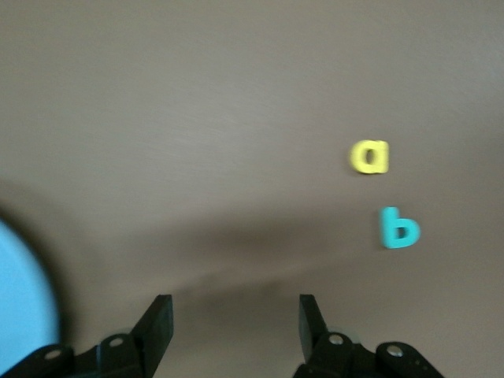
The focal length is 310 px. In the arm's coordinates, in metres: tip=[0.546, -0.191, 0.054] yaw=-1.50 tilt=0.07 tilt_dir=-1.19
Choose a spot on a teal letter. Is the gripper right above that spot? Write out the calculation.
Teal letter: at (392, 239)
Spot straight below the gripper: (235, 270)
Error right in the image ~ 0.120 m
Error up in the image ~ 0.021 m
Image right, in the arm's axes = (cos(yaw), sin(yaw)) = (cos(-1.50), sin(-1.50)) = (0.071, -0.997)
Image up, in the arm's axes = (-sin(yaw), cos(yaw)) = (0.997, 0.071)
Move = error right * image right + error up * image up = 0.120 * (0.071, -0.997) + 0.021 * (0.997, 0.071) = (0.029, -0.118) m
New position = tip + move = (0.546, -0.191) + (0.029, -0.118) = (0.575, -0.309) m
Length of the move = sqrt(0.029**2 + (-0.118)**2) = 0.122 m
Lined up (within 0.02 m)? 0.122 >= 0.02, so no
